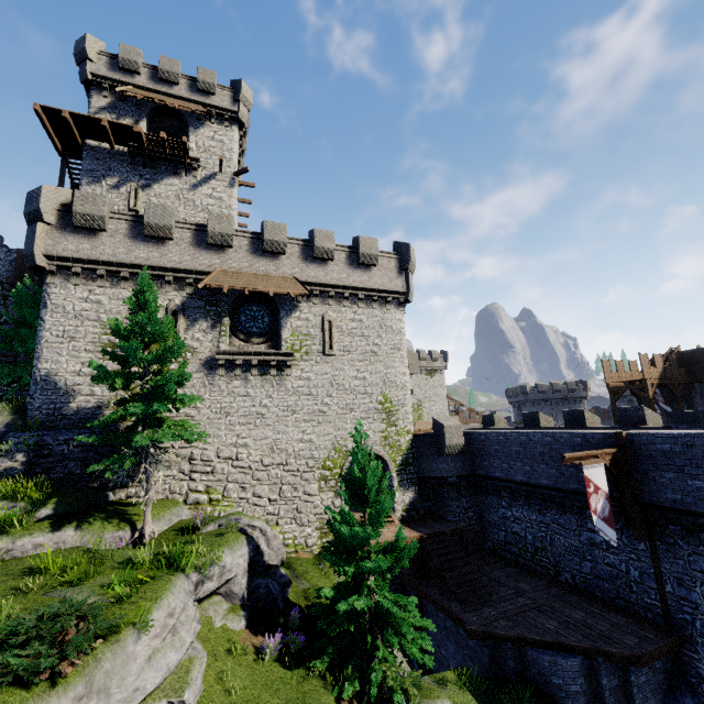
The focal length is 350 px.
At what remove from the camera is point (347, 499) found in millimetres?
11961

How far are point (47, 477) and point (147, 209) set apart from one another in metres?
13.1

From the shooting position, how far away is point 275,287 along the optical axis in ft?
64.8

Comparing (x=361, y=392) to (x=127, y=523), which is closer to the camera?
(x=127, y=523)

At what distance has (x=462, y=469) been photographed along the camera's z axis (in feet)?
70.9

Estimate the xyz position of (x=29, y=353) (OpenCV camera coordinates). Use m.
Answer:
(-19.68, 0.10, 21.45)

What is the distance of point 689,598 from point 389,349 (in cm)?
1664

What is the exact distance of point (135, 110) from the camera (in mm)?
25359

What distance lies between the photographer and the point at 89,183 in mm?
23281

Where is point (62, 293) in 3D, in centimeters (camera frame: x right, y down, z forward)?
(-1390, -282, 1688)

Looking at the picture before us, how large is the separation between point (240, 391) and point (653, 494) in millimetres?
18444

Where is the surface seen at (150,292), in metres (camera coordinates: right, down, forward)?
(-8.60, -2.55, 14.99)

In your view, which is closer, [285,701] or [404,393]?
[285,701]

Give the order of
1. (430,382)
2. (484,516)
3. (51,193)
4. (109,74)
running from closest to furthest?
(51,193) < (484,516) < (109,74) < (430,382)

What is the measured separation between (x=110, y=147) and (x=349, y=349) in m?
21.5

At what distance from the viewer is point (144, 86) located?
25391mm

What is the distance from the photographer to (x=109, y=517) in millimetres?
13500

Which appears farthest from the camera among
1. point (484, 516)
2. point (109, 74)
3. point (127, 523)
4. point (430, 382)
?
point (430, 382)

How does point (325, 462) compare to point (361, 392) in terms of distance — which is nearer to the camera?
point (325, 462)

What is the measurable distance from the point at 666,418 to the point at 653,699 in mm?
29866

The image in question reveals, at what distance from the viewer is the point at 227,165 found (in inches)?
1067

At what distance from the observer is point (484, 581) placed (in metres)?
16.3

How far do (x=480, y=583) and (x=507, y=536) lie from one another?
4769mm
